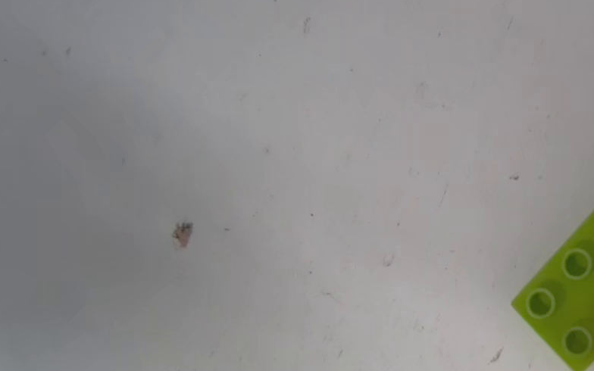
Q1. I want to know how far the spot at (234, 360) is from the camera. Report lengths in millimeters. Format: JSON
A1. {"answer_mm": 206}

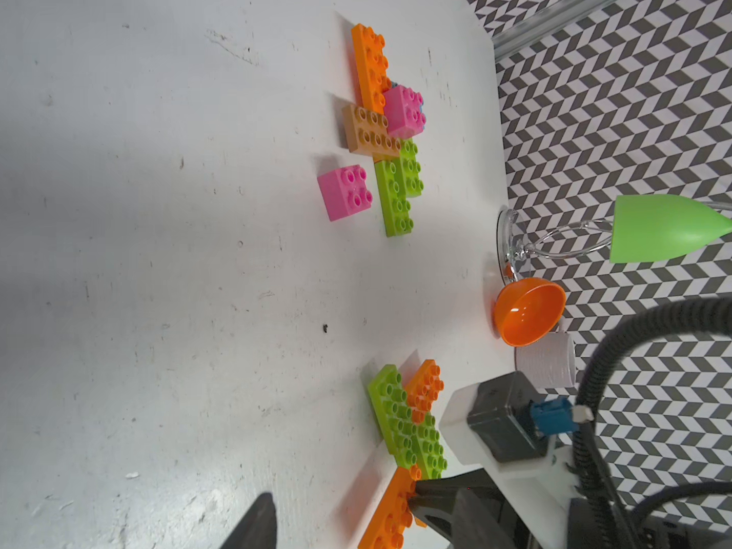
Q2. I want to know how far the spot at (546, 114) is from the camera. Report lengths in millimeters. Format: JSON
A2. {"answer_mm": 740}

